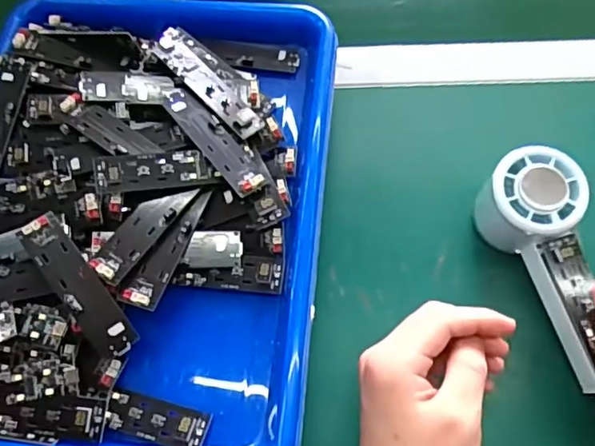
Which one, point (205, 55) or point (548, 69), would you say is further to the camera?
point (548, 69)

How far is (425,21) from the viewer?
1060 millimetres

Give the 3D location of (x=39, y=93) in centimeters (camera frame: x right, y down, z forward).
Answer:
(-17.9, -9.0, 39.7)

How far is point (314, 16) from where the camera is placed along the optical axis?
0.422 metres

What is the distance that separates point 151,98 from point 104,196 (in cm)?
8.3

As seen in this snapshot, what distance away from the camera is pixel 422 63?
48.0 cm

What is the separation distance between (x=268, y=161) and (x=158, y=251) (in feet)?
0.317

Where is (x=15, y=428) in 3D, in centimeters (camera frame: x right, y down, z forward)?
(-15.8, 11.5, 32.1)

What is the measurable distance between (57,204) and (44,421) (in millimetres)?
129

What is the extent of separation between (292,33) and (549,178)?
0.702ft

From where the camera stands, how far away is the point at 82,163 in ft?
1.202

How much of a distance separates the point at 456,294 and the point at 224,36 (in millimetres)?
256

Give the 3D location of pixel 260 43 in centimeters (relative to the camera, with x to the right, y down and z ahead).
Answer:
(-2.8, -13.7, 43.7)

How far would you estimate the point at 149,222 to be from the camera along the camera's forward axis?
35.6cm

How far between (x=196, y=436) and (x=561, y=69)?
1.280 feet

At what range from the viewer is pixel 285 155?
1.296 feet

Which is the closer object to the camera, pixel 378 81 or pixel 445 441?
pixel 445 441

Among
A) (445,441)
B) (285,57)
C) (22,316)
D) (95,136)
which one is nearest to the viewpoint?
(445,441)

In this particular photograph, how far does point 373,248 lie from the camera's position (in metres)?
0.407

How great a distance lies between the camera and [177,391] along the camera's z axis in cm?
33.7

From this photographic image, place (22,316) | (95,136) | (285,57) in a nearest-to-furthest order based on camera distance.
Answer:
(22,316)
(95,136)
(285,57)

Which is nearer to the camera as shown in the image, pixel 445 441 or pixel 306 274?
pixel 445 441

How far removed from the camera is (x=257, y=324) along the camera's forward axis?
1.180 feet
